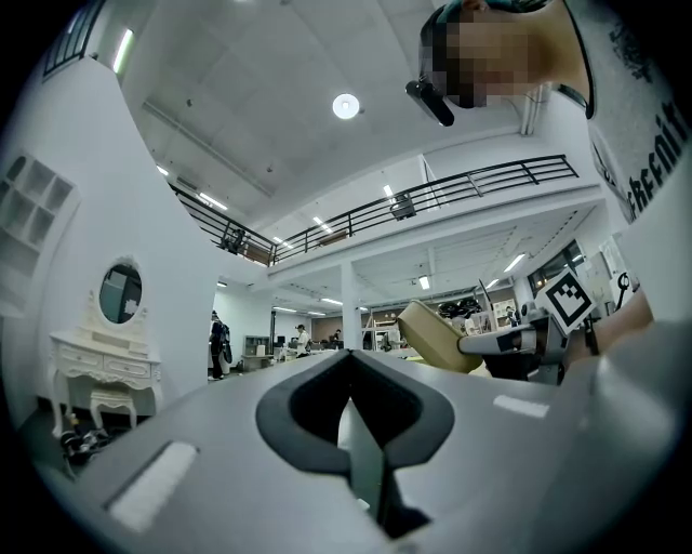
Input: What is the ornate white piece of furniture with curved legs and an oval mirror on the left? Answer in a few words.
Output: A dressing table
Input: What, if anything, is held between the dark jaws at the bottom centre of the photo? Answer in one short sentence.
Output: The jaws don't appear to be holding any object.
Input: Compute the depth of the spot at pixel (369, 236) in camera coordinates.
Output: 2.79 meters
Input: how far the spot at pixel (480, 158) from the spot near (430, 335)
Output: 4.56 meters
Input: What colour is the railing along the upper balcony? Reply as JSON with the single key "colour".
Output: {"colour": "black"}
Input: Could you estimate how far the spot near (430, 335) is from the camera?
Output: 0.24 meters
